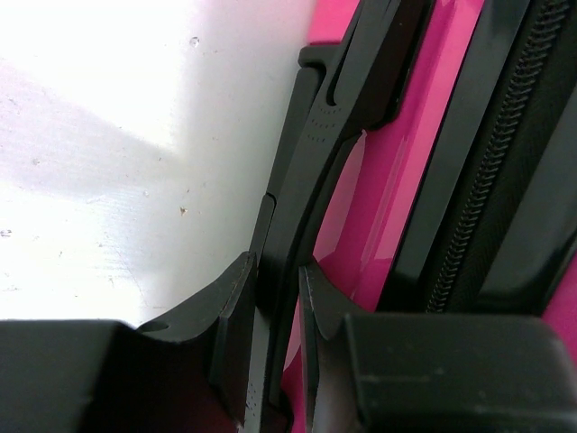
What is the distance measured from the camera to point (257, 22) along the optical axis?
15.2cm

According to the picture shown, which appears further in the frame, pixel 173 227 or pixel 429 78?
pixel 173 227

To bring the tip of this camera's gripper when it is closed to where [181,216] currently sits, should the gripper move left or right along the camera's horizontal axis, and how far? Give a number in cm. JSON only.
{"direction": "left", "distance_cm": 4.5}

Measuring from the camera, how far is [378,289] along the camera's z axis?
0.139 meters

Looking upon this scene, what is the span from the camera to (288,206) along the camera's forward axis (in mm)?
132

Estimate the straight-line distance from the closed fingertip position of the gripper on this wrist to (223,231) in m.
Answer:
0.043

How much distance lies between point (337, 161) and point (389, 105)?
0.099 ft

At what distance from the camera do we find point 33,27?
111mm

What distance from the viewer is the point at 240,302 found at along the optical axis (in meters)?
0.100

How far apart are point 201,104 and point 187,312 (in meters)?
0.099

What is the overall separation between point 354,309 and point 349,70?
8.2cm

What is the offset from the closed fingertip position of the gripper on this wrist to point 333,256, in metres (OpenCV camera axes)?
(0.024, -0.001, 0.001)

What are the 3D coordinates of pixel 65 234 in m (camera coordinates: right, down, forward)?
(-0.089, 0.005, 0.138)

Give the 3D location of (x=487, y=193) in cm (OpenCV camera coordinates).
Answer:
(6.7, -0.9, 11.9)

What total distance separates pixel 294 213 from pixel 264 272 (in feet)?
0.088

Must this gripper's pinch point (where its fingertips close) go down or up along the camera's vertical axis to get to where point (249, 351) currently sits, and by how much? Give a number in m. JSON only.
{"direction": "down", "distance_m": 0.032}

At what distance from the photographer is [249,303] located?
0.121 metres

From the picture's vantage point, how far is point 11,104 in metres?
0.114

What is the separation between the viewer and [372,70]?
11.7cm

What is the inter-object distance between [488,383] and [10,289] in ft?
0.530

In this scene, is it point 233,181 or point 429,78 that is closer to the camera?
point 429,78

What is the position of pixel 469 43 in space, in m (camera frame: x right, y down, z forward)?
(0.060, -0.060, 0.117)

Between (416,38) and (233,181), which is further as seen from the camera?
(233,181)

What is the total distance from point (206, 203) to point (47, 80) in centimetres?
7.6

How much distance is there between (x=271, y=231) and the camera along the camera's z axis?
5.37 inches
